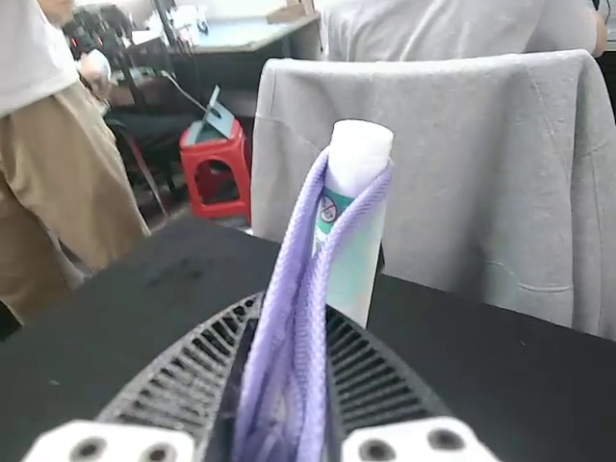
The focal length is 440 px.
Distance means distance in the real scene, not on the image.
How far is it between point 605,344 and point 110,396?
0.574 m

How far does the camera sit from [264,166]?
768 mm

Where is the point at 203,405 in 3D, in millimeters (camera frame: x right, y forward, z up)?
(-20, 87, -36)

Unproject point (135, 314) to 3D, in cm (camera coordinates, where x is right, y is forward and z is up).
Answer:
(-25.2, 65.3, -13.4)

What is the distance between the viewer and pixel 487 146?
0.559 m

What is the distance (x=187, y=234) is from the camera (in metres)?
0.804

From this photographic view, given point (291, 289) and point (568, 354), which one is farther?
point (568, 354)

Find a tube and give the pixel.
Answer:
[354,260]

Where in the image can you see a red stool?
[217, 163]

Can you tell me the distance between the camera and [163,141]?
6.506ft

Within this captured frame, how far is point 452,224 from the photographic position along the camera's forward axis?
0.626 metres

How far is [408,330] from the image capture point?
52.7 cm

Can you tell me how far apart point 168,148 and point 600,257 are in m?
1.819

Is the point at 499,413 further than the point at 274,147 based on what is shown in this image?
No

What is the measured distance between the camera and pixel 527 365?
460 millimetres

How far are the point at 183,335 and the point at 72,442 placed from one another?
552 mm

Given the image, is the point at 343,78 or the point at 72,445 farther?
the point at 343,78

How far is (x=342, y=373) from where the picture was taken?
0.327 ft

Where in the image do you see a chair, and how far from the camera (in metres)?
(481, 173), 0.577 metres

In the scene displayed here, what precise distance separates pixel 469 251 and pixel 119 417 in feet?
2.020
